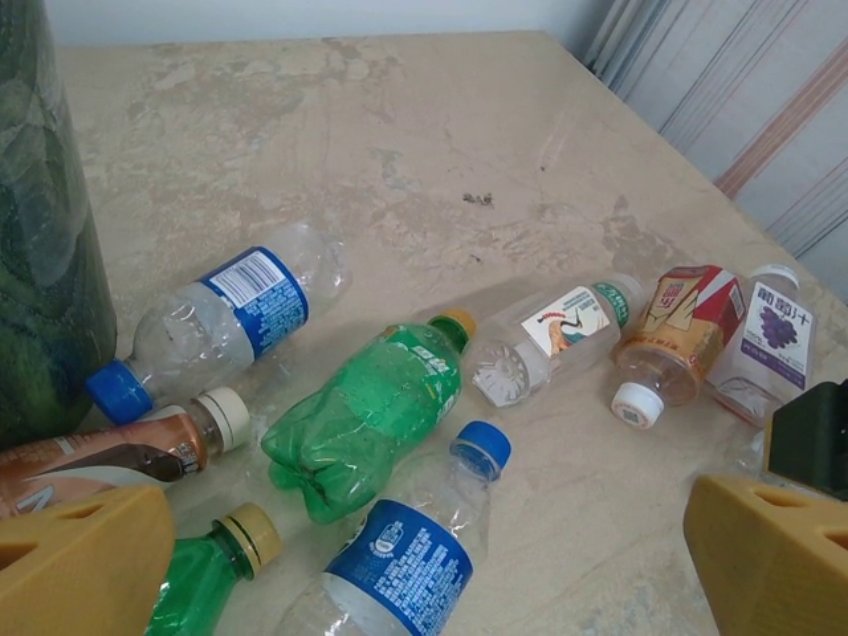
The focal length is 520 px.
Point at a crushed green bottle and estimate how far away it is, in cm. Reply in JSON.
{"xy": [365, 418], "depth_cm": 25.3}
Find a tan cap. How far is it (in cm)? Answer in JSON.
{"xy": [257, 534], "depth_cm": 23.5}
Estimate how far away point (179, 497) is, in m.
0.257
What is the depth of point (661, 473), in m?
0.347
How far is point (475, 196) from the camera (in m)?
0.467
